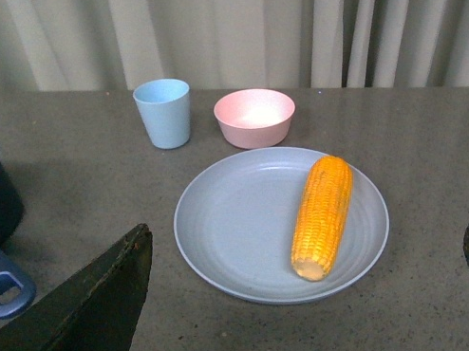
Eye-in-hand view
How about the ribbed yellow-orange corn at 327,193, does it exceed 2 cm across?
Yes.
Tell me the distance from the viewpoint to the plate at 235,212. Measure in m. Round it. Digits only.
0.43
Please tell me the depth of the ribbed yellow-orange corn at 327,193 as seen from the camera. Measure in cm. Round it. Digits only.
39
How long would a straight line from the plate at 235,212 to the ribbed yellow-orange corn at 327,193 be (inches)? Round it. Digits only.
4
